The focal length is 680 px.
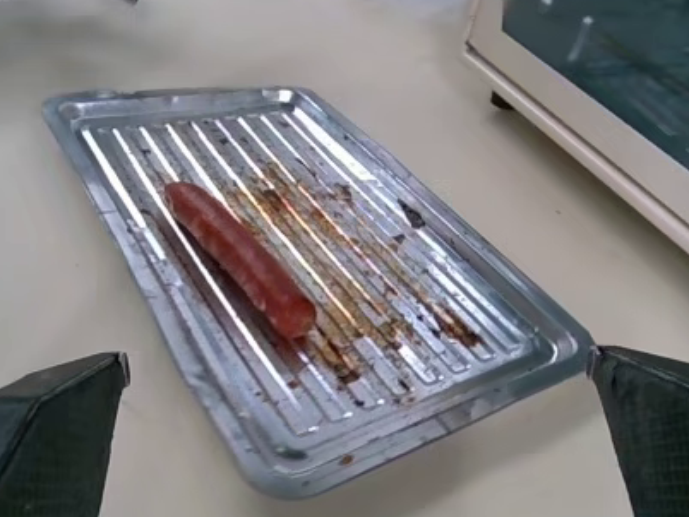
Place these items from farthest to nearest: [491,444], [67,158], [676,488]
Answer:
[67,158] > [491,444] > [676,488]

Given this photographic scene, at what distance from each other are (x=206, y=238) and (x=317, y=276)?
1.87 inches

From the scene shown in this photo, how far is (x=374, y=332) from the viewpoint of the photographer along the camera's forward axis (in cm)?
26.0

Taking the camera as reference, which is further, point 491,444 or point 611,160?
point 611,160

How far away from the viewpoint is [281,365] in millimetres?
240

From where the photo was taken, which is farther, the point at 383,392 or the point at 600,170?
the point at 600,170

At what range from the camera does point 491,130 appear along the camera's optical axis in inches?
16.60

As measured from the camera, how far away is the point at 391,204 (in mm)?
328

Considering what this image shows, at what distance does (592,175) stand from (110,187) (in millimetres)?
262

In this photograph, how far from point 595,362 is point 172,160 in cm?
26.7

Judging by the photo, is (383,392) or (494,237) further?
(494,237)

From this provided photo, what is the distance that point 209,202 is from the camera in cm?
28.6

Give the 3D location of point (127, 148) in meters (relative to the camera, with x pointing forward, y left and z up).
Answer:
(0.334, 0.106, 0.054)

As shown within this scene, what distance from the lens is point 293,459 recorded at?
8.07 inches

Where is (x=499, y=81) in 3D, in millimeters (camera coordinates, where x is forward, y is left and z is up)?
(388, -86, 98)

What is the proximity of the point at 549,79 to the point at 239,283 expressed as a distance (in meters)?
0.208

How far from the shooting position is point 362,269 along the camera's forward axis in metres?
0.287

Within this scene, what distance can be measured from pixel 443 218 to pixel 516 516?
15.7cm

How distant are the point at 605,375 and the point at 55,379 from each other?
0.076 meters

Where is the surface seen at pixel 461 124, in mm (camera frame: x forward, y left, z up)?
(424, -72, 82)

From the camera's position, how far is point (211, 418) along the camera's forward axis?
0.697ft

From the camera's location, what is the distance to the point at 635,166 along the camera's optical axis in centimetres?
32.6

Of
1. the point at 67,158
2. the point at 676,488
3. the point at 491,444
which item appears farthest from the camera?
the point at 67,158
